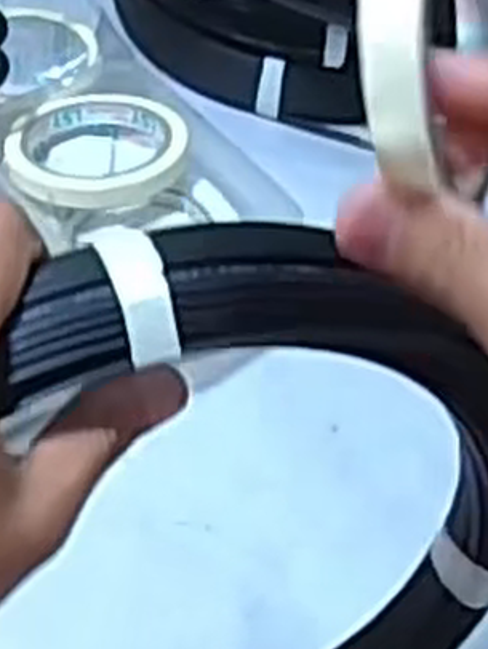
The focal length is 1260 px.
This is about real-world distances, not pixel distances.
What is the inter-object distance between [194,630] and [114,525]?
0.218 feet

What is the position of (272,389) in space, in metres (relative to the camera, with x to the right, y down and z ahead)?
(0.015, 0.035, 0.675)

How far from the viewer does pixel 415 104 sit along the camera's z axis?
276mm

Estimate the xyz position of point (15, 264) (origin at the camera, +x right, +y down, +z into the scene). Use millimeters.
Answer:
(-57, -15, 314)

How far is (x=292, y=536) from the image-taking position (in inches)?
23.95

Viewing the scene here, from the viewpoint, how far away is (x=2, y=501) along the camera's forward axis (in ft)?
0.986

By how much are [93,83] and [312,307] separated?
1.472 ft

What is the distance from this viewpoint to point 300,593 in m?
0.588

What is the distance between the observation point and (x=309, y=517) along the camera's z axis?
0.617 metres

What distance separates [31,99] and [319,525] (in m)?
0.295

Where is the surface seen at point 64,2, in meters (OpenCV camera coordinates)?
(-0.114, -0.203, 0.810)

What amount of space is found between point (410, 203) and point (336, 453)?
37.1 centimetres

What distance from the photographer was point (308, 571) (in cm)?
59.4

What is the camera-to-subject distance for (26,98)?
720 mm

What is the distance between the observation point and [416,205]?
0.945 feet

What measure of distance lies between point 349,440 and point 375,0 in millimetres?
401

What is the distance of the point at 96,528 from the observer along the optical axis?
599 millimetres

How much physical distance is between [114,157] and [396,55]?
1.510ft
